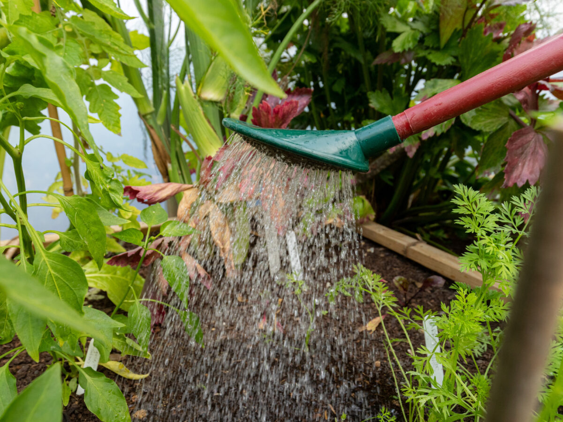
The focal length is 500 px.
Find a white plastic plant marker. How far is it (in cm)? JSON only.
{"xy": [433, 347], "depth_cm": 62.5}
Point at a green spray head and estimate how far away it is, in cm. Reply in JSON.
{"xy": [326, 143], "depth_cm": 50.6}
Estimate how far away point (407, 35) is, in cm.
88.2
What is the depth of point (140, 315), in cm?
55.4
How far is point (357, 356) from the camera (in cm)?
73.3
